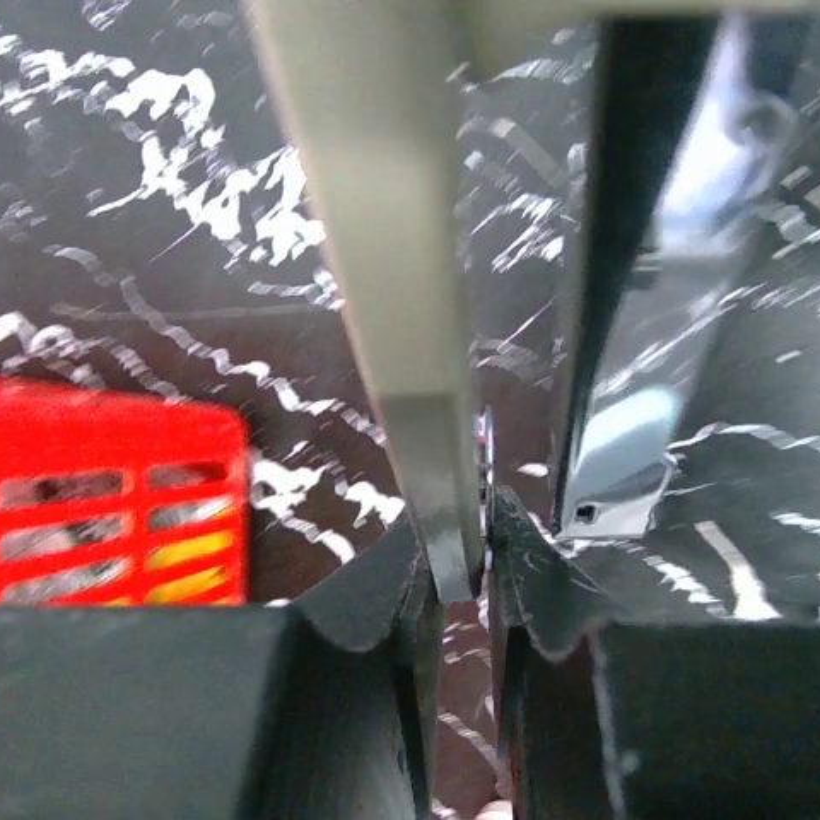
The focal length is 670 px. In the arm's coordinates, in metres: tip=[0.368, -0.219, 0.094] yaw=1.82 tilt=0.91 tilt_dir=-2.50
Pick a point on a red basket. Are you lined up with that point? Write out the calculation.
Red basket: at (70, 496)
Where the gripper would land, going straight down: (575, 465)
Offset right in the picture ~ -0.131 m
Offset up in the picture ~ -0.009 m
Picture right, in the arm's axes = (cos(yaw), sin(yaw)) = (cos(1.82), sin(1.82)) = (-0.247, 0.969)
Picture up, in the arm's axes = (-sin(yaw), cos(yaw)) = (-0.969, -0.247)
Move = offset right * picture right + offset up * picture up = -0.131 * (-0.247, 0.969) + (-0.009) * (-0.969, -0.247) = (0.041, -0.125) m
Target = tip + move = (0.368, -0.219) + (0.041, -0.125) = (0.409, -0.344) m
Length of the move = sqrt(0.041**2 + (-0.125)**2) = 0.132 m
Lined up (within 0.02 m)? 0.132 >= 0.02, so no
